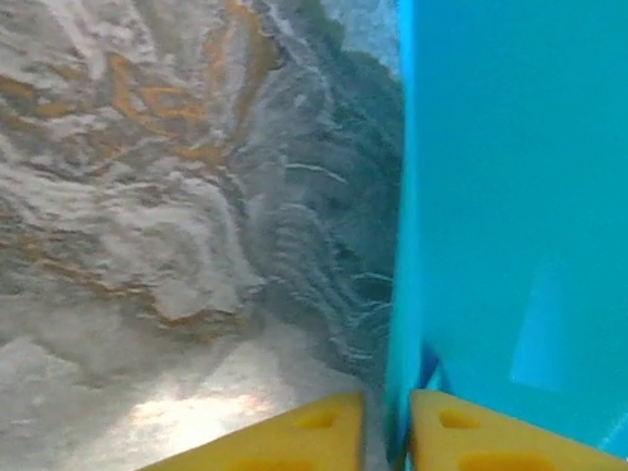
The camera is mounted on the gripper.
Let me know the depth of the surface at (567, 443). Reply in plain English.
It's roughly 0.069 metres from the lens.
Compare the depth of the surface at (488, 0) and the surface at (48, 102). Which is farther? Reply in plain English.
The surface at (488, 0), I'd say.
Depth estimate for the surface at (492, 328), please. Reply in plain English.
Somewhere near 0.129 metres.
